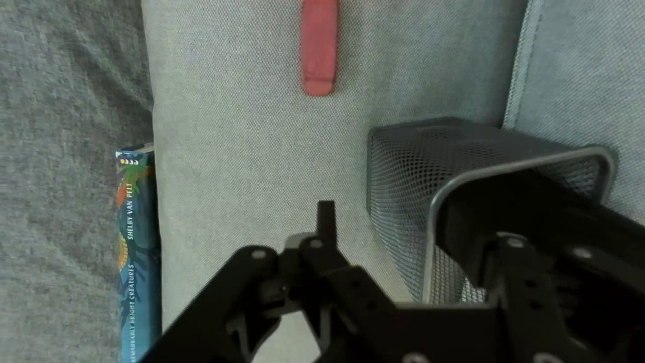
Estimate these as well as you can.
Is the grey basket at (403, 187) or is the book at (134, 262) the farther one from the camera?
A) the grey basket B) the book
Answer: B
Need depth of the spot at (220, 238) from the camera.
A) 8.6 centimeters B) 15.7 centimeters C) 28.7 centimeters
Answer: C
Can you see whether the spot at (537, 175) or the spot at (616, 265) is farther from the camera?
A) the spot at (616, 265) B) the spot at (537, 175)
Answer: B
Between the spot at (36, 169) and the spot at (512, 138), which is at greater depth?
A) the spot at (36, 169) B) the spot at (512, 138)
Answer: A
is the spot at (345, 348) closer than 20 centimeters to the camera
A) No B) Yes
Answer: B
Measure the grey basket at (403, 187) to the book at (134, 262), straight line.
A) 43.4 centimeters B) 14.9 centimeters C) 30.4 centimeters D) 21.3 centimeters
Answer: C
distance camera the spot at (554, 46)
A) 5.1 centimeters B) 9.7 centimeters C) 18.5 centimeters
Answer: C
